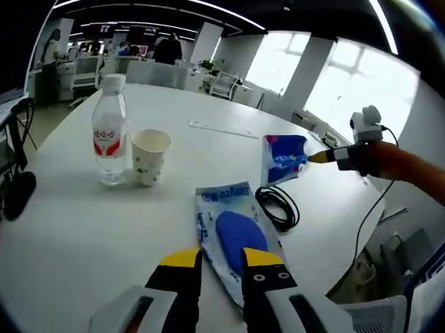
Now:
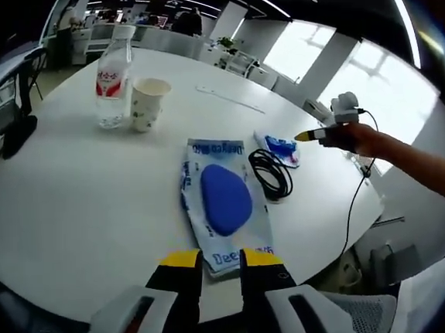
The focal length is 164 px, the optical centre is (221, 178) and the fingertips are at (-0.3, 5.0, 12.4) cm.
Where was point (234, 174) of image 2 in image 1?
[245, 217]
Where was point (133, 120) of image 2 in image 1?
[137, 175]
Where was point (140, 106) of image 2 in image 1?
[143, 162]
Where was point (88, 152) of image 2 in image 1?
[97, 214]
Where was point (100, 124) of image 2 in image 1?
[102, 181]
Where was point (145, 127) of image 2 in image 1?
[151, 182]
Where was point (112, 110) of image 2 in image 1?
[114, 167]
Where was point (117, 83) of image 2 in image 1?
[116, 141]
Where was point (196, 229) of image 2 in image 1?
[223, 280]
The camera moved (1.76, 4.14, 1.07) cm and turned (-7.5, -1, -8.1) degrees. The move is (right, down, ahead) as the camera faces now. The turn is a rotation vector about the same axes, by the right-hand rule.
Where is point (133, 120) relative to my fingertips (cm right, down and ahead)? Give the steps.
In image 1: (137, 175)
Lens distortion: too large to triangulate
Depth by eye: about 22.8 cm
Right of the camera: about -14.5 cm
Down from the camera: about -9.7 cm
Offset = (right, down, depth) - fingertips = (-14.5, -9.7, 22.8) - (-0.3, 5.0, 12.4) = (-14.2, -14.7, 10.4) cm
Is that point where the fingertips would close? no
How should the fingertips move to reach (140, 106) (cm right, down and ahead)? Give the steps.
In image 1: (143, 162)
Lens distortion: too large to triangulate
Depth by eye: about 20.5 cm
Right of the camera: about -12.1 cm
Down from the camera: about -10.9 cm
Offset = (right, down, depth) - fingertips = (-12.1, -10.9, 20.5) - (-0.3, 5.0, 12.4) = (-11.8, -15.9, 8.1) cm
Is that point where the fingertips would close? no
